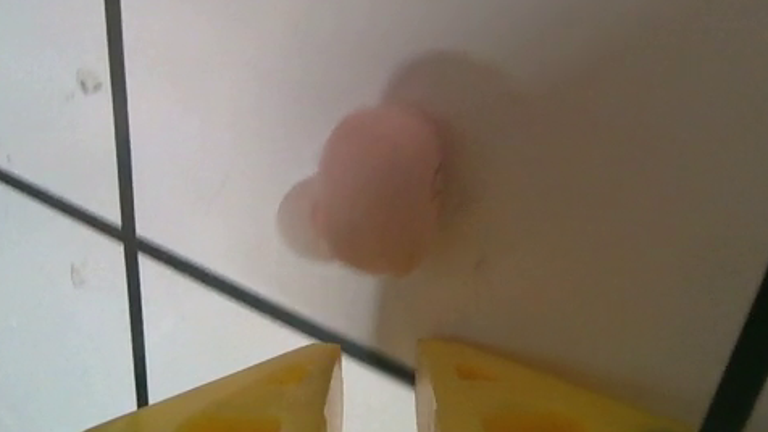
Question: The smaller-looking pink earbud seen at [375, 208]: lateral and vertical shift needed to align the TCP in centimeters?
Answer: left by 0.1 cm, then up by 2.9 cm

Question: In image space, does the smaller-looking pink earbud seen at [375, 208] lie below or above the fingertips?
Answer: above

